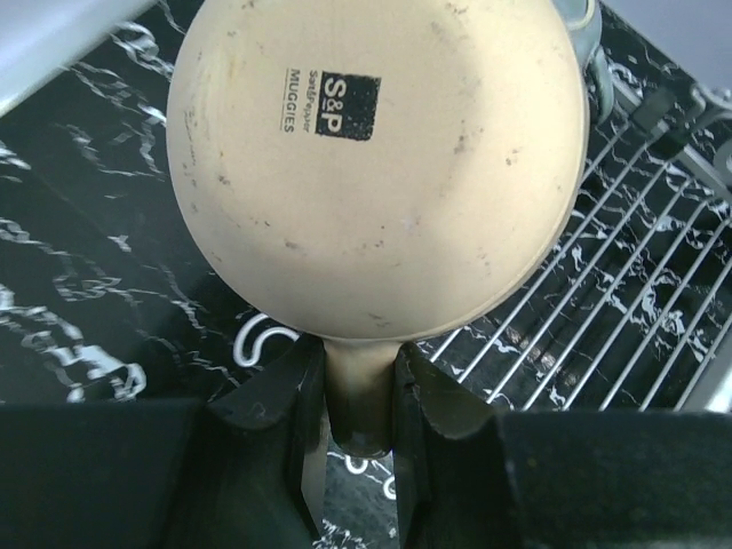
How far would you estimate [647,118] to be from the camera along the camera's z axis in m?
0.345

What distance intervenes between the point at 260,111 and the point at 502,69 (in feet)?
0.143

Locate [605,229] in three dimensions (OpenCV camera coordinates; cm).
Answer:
(21.8, -4.5, 40.5)

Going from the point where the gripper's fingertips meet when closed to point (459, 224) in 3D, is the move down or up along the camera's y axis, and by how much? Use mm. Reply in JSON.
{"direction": "up", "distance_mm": 29}

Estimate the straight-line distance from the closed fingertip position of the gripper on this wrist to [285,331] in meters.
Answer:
0.189

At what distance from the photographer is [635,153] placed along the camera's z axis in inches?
17.03

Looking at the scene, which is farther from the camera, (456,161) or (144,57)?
(144,57)

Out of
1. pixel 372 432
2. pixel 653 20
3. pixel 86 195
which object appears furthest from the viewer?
pixel 653 20

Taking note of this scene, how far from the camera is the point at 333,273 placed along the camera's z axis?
3.37 inches

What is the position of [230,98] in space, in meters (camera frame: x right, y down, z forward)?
(-0.025, -0.033, 0.081)

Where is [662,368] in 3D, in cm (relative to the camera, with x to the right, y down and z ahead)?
(25.7, 7.8, 38.4)

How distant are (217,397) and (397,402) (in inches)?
9.51

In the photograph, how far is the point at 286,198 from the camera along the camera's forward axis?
82mm

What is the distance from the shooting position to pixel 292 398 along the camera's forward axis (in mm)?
84

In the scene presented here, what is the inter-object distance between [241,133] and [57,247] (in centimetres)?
30.0

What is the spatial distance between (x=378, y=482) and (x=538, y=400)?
142 mm

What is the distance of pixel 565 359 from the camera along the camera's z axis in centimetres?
36.7

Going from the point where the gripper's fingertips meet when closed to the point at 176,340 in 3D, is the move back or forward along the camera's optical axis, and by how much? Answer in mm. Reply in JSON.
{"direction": "forward", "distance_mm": 163}

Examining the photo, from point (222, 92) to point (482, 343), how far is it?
0.311 meters

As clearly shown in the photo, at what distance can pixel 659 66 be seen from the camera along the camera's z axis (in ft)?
1.532

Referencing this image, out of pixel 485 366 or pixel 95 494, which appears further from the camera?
pixel 485 366

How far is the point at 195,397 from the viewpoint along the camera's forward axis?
0.306 m

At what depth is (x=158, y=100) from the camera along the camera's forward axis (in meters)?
0.350

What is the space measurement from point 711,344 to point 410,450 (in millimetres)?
446

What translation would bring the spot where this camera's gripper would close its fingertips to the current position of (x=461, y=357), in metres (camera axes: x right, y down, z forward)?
(0.076, 0.042, 0.201)

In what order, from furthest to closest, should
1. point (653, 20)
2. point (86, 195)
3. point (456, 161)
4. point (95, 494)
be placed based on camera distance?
1. point (653, 20)
2. point (86, 195)
3. point (456, 161)
4. point (95, 494)

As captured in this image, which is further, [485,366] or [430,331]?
[485,366]
